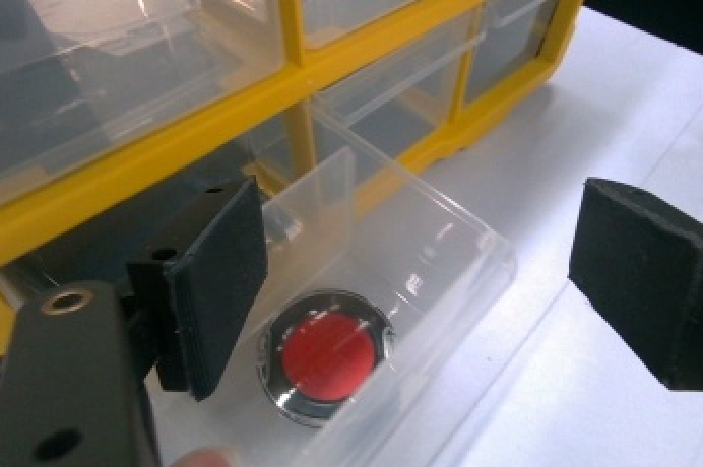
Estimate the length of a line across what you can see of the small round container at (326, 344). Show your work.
True size ≈ 5.9 cm
Opposite edges: (272, 399), (365, 301)
Apparent size = √((365 - 272)² + (399 - 301)²) = 135 px
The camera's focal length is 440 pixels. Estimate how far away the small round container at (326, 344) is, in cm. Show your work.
Depth = focal length × true size / apparent size = 440 × 5.9 / 135 = 19.2 cm
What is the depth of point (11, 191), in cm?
12.0
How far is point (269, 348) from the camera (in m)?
0.198
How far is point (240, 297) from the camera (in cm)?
9.8
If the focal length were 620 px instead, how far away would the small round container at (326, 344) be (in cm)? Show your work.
Depth = focal length × true size / apparent size = 620 × 5.9 / 135 = 27.1 cm
